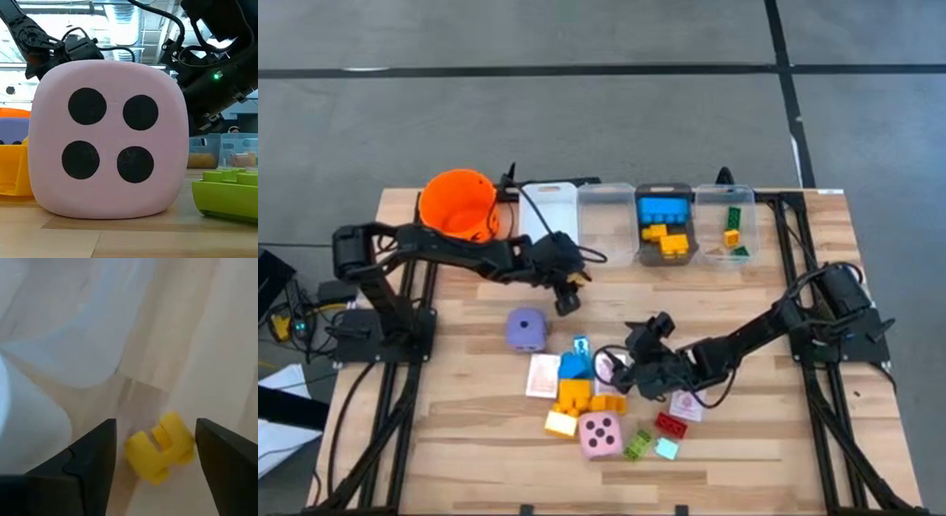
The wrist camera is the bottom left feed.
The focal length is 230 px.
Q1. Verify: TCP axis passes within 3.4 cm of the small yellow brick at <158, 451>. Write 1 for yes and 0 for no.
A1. 1

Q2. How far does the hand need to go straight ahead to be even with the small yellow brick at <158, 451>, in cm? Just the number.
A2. 1.0

